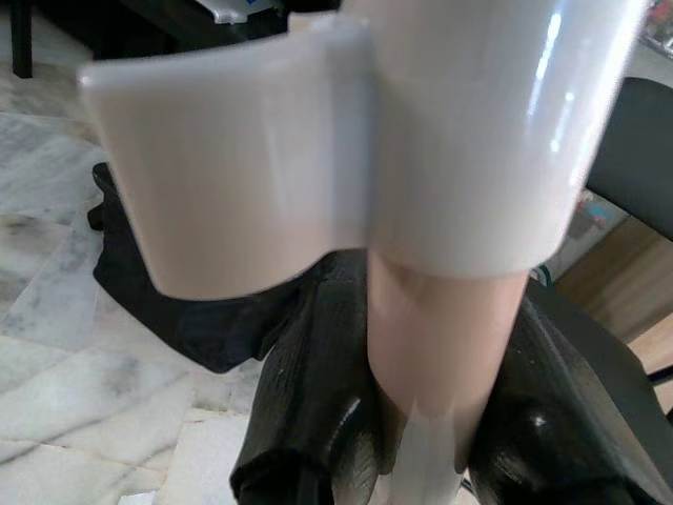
Taking depth into account, the point at (56, 444) and the point at (456, 343) are 0.74 meters apart.
Comparing the point at (169, 347) and the point at (456, 343), the smaller distance from the camera belongs to the point at (456, 343).
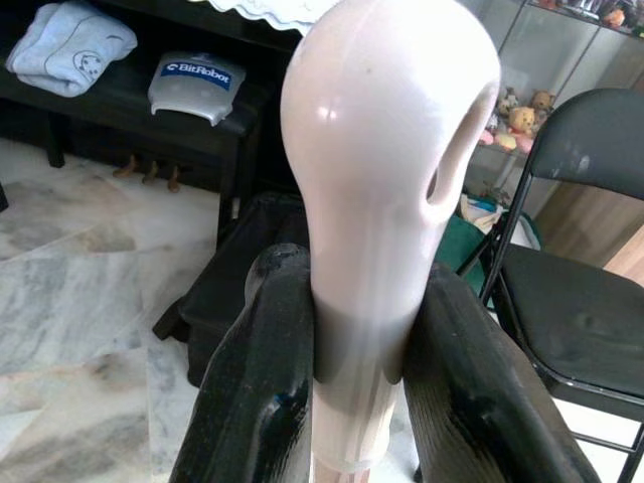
Taking depth into account, the point at (17, 221) and the point at (460, 184) are 1.30 meters apart.
Comparing the point at (100, 405) and the point at (17, 221), the smaller distance from the camera belongs to the point at (100, 405).
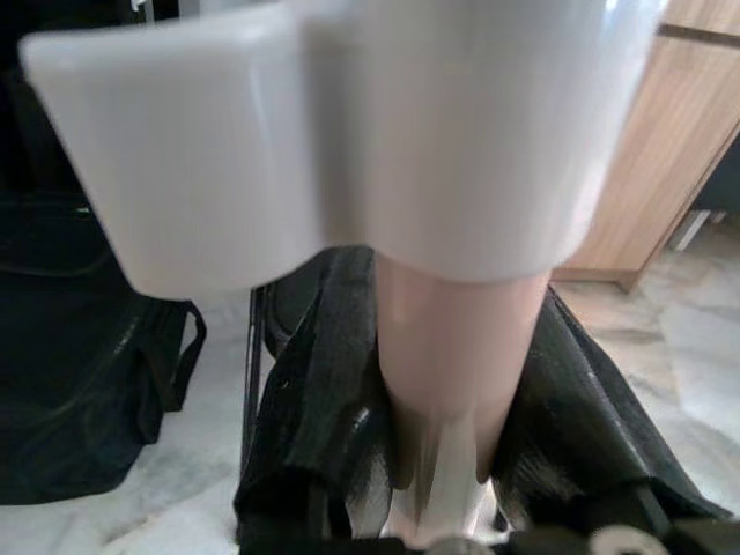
Taking depth into account, the point at (160, 502) and the point at (281, 365) are 0.77 meters apart.
Comparing the point at (160, 502) and the point at (355, 119), the smaller distance from the camera belongs to the point at (355, 119).
